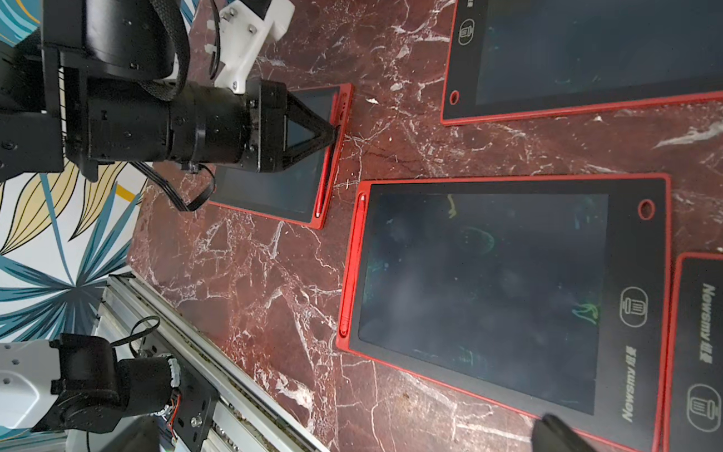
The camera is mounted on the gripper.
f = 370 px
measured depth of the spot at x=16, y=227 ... 22.2 in
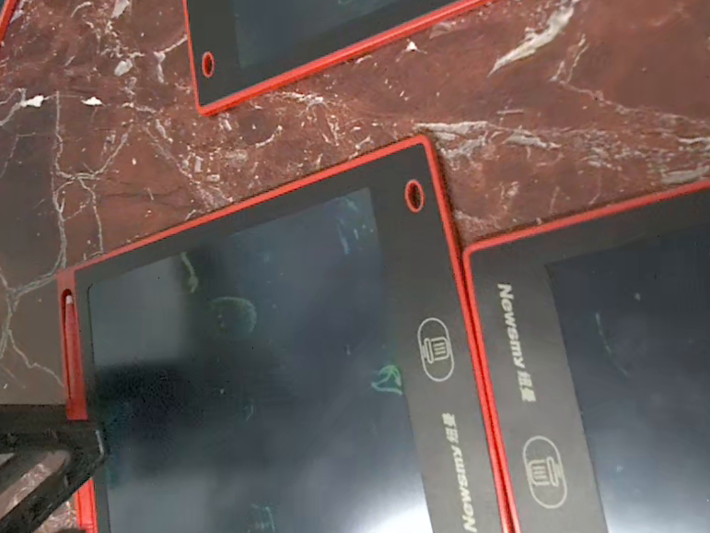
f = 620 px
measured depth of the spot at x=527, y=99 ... 8.2 in
